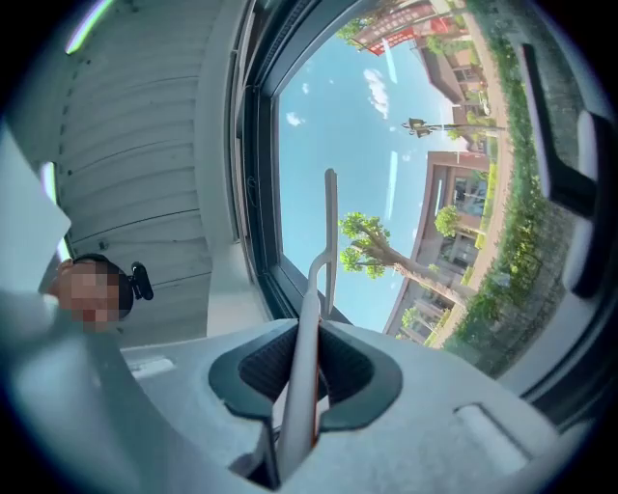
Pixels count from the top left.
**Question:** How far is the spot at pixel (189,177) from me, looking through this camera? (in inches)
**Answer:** Roughly 41.5 inches.

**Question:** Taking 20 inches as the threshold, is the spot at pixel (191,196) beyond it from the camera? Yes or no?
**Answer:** Yes

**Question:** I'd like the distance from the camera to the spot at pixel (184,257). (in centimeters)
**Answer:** It's about 125.3 centimeters away.

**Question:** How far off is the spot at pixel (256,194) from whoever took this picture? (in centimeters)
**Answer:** The camera is 50.0 centimeters from the spot at pixel (256,194).

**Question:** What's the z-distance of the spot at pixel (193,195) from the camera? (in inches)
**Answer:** About 44.3 inches from the camera.

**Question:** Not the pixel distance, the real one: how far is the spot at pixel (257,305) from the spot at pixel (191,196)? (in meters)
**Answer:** Approximately 1.304 meters.

